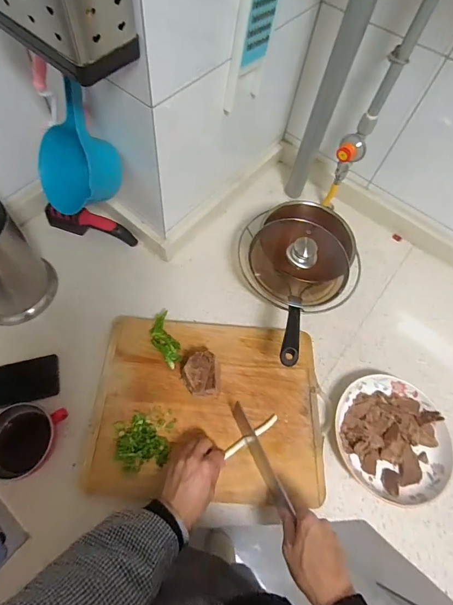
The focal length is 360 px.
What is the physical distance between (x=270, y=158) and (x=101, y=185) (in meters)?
0.473

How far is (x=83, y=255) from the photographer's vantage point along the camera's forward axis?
0.779m

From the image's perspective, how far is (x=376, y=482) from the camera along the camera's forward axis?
2.129 feet

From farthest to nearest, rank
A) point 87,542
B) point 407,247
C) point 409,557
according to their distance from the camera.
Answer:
point 407,247 > point 409,557 > point 87,542

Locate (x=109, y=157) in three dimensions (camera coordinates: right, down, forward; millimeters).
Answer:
(-203, -251, 588)

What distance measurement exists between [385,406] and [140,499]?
456mm

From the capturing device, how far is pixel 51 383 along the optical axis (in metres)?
0.676

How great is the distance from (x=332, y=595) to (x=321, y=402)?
288mm

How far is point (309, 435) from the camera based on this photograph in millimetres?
658

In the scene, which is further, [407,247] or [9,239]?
[407,247]

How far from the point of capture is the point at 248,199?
880 mm

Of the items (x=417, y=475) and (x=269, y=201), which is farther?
(x=269, y=201)

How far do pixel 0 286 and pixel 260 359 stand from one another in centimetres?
51.6

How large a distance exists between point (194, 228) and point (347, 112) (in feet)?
1.375

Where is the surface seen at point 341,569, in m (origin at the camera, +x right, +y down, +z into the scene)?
(0.136, 0.312, 0.473)

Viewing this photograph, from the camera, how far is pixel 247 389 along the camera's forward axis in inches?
27.01

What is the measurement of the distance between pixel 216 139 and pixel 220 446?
0.609 m

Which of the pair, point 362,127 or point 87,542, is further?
point 362,127

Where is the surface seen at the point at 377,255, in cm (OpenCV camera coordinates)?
(35.3, -11.6, 85.0)

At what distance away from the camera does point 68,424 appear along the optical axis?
0.646 m

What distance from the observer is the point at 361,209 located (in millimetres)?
1016

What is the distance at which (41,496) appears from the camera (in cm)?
60.7

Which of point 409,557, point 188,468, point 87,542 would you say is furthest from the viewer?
point 409,557
